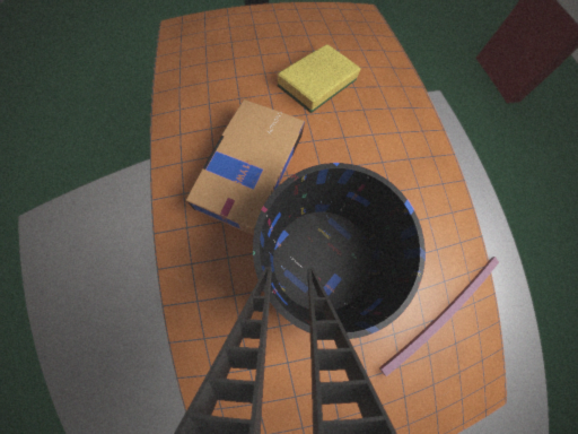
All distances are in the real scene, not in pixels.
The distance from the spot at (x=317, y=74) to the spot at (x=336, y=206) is 16.7cm.
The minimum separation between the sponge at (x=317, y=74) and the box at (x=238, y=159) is 3.5cm.
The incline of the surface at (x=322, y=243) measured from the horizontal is 0 degrees.
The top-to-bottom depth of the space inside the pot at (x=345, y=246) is 8.1cm.
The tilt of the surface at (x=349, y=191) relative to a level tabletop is 82 degrees.
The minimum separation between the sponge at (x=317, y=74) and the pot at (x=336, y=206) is 11.6cm.
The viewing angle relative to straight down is 16 degrees.
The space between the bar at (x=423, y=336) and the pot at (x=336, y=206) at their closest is 7.1cm.
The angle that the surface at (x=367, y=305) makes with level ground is 81 degrees.
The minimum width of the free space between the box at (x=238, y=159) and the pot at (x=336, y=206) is 1.2cm.
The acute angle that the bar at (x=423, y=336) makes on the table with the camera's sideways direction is 34 degrees.
